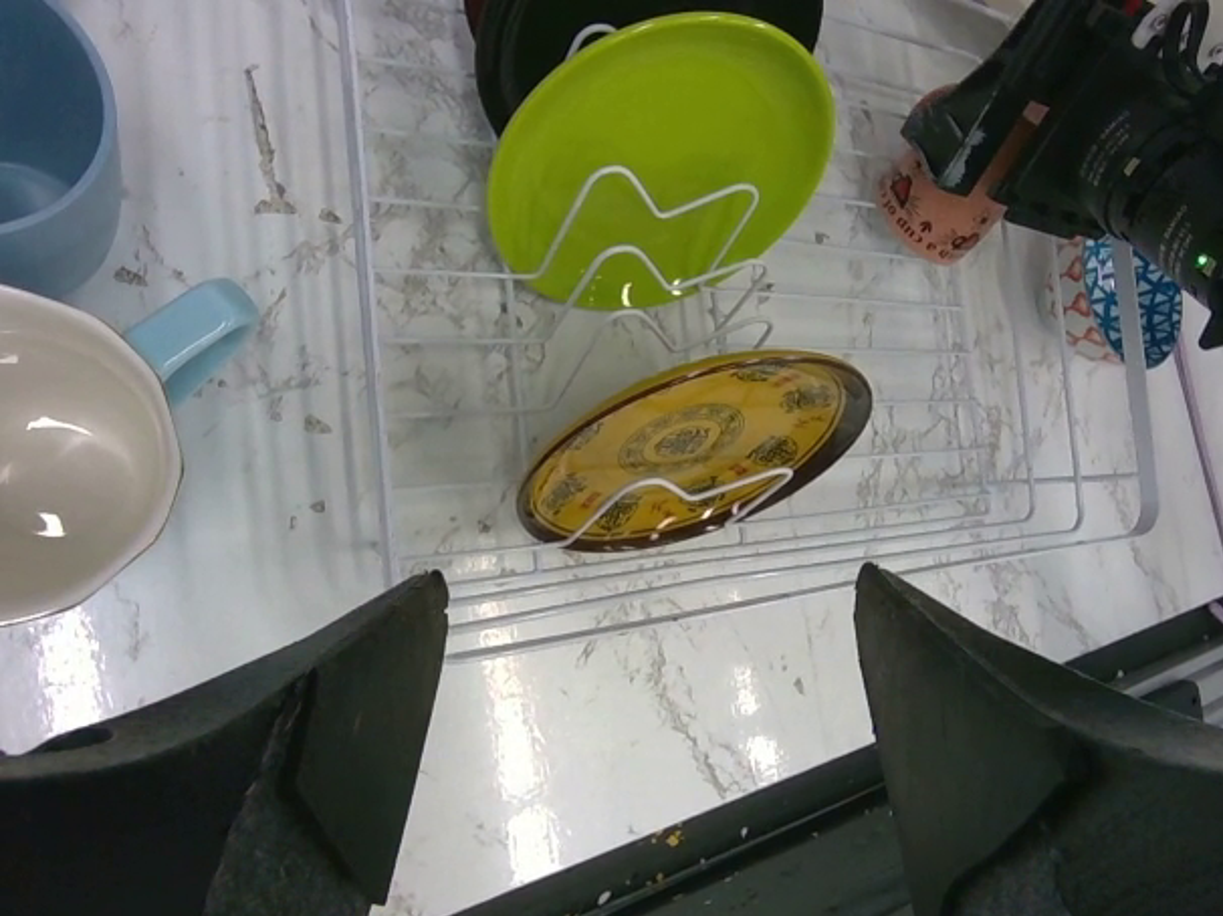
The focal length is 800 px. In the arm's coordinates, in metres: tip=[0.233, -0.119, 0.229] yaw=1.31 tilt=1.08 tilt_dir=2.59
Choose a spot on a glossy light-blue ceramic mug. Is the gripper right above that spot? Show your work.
Glossy light-blue ceramic mug: pixel (61, 152)
Spot straight below the gripper: (408, 587)
Gap right in the picture ~ -0.129 m
Gap up in the picture ~ 0.149 m
Picture right, in the arm's axes = (cos(yaw), sin(yaw)) = (cos(1.31), sin(1.31)) = (0.258, 0.966)
Picture up, in the arm's axes = (-sin(yaw), cos(yaw)) = (-0.966, 0.258)
Move = gap right * picture right + gap up * picture up = -0.129 * (0.258, 0.966) + 0.149 * (-0.966, 0.258) = (-0.177, -0.086) m
Goal = tip + move = (0.233, -0.119) + (-0.177, -0.086) = (0.056, -0.205) m
Length of the move = sqrt((-0.177)**2 + (-0.086)**2) = 0.197 m
Lined up (within 0.02 m)? 0.197 >= 0.02, so no
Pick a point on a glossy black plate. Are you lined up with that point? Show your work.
Glossy black plate: pixel (527, 35)
Spot straight below the gripper: (408, 587)
Gap right in the picture ~ 0.019 m
Gap up in the picture ~ 0.210 m
Picture right, in the arm's axes = (cos(yaw), sin(yaw)) = (cos(1.31), sin(1.31)) = (0.258, 0.966)
Picture up, in the arm's axes = (-sin(yaw), cos(yaw)) = (-0.966, 0.258)
Move = gap right * picture right + gap up * picture up = 0.019 * (0.258, 0.966) + 0.210 * (-0.966, 0.258) = (-0.198, 0.073) m
Goal = tip + move = (0.233, -0.119) + (-0.198, 0.073) = (0.035, -0.046) m
Length of the move = sqrt((-0.198)**2 + 0.073**2) = 0.211 m
Lined up (within 0.02 m)? 0.211 >= 0.02, so no
